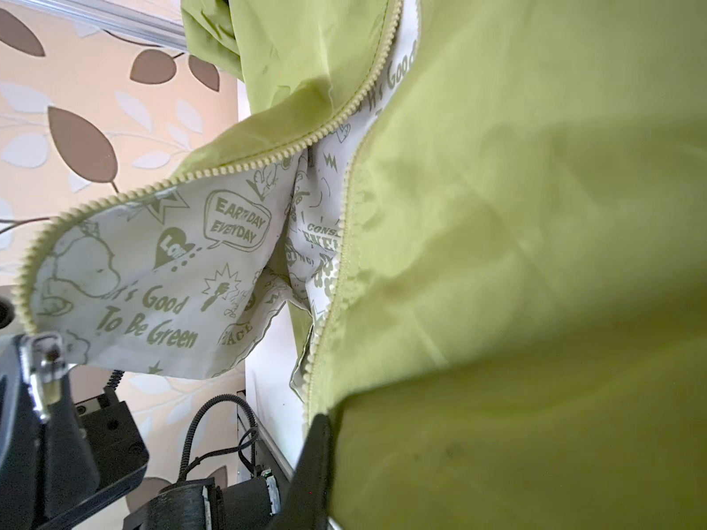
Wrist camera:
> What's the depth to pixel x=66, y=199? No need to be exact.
51 centimeters
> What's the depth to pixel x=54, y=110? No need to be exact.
51 centimeters
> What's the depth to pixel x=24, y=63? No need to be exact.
50 centimeters
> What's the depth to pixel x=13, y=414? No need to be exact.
13 centimeters
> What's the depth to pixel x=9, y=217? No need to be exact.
47 centimeters
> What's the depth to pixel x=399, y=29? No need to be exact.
16 centimeters
